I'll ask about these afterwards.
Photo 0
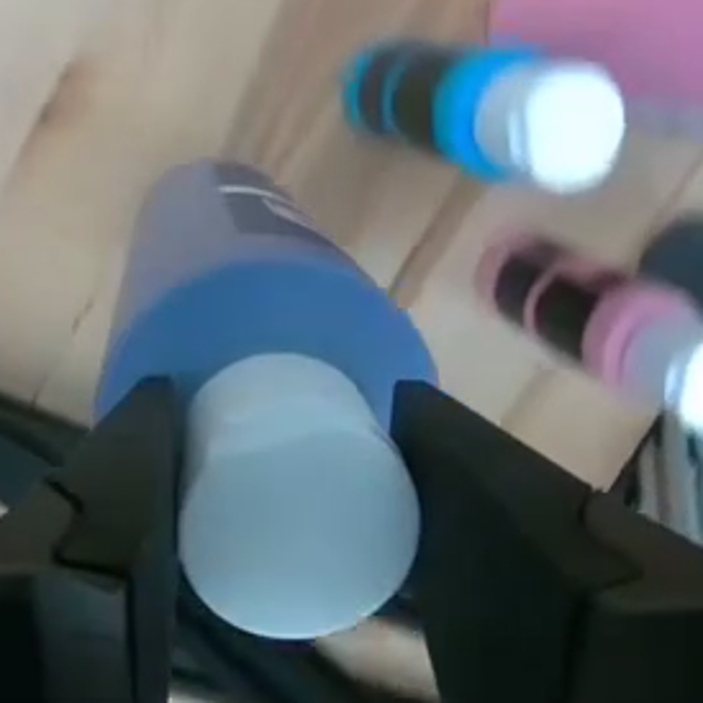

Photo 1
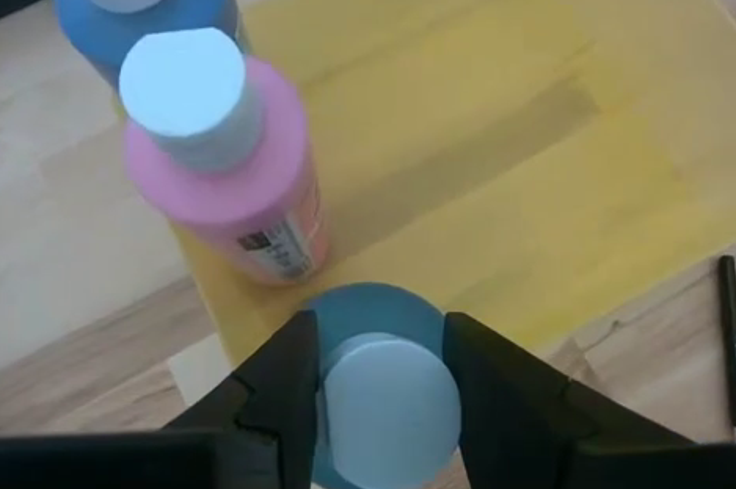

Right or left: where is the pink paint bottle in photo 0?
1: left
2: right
2
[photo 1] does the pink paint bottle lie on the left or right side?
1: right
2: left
2
